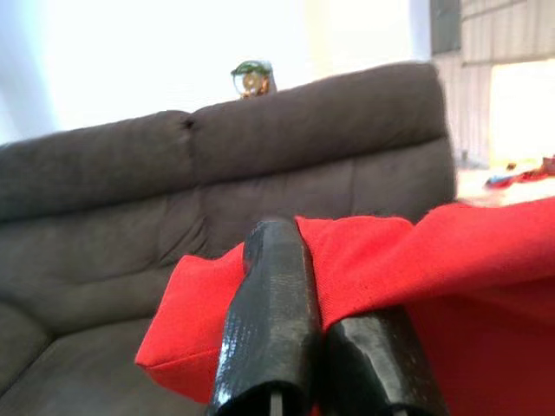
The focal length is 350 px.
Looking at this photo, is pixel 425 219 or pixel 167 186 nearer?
pixel 425 219

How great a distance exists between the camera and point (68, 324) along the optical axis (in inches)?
36.27

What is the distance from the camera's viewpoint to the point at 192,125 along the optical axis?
92.3 centimetres

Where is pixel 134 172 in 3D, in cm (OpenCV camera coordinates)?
(-36.9, -8.4, 90.5)

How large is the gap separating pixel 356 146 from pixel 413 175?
16.3 centimetres

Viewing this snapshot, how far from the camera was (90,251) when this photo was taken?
36.22 inches

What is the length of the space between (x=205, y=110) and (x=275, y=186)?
0.273m

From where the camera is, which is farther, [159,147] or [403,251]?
[159,147]

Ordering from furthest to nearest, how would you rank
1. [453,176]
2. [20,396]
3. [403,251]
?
[453,176] > [20,396] > [403,251]

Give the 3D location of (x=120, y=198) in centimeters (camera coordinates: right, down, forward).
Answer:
(-41.6, -2.0, 93.1)

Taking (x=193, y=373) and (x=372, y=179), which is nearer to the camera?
(x=193, y=373)

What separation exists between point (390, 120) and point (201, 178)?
51.2 centimetres

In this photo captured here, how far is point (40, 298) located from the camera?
914mm

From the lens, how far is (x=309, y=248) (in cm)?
7.4

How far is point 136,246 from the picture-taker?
92.5 centimetres

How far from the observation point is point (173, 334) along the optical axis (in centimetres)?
8.5

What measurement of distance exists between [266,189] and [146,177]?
313 millimetres

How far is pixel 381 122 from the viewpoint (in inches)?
35.08

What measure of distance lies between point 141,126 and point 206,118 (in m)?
0.168

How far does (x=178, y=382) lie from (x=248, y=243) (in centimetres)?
3.6

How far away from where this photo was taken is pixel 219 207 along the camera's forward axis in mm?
938

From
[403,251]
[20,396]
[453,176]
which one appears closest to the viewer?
[403,251]

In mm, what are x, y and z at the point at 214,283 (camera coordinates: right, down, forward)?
(-17, 21, 94)
